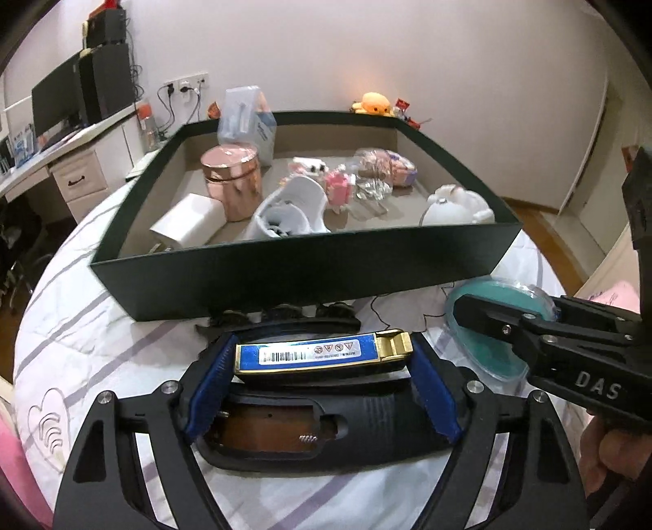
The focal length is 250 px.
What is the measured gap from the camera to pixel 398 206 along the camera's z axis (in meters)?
0.227

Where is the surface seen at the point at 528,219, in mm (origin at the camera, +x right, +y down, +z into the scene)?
(1917, -449, 1682)

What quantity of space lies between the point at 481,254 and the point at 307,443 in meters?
0.160

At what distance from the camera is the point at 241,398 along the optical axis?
0.328ft

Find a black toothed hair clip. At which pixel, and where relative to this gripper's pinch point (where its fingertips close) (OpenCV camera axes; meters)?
[286, 317], offset (-0.018, -0.008, 0.005)

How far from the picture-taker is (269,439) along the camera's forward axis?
90 mm

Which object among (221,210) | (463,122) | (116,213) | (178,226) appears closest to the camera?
(116,213)

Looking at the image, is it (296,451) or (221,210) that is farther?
(221,210)

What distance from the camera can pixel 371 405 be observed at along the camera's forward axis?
3.98 inches

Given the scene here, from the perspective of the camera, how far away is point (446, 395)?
2.68 inches

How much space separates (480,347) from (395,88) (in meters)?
1.440

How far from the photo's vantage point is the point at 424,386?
0.087 m

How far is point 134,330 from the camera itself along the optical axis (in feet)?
0.408

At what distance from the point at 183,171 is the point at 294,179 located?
0.184 meters

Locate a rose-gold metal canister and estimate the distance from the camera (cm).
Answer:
[232,178], 16.8 cm

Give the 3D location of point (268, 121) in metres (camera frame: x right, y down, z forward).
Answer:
(-0.053, -0.151, 0.223)

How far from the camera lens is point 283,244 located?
10.9 cm

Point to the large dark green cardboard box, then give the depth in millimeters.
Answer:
(286, 277), 125 millimeters

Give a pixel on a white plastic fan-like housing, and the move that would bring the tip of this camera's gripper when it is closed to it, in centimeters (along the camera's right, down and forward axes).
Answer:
[289,211], offset (-1.8, -6.9, 1.5)

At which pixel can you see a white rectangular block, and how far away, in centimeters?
[186,224], 16.0 centimeters

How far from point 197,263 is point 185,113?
53.67 inches

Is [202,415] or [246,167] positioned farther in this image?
[246,167]
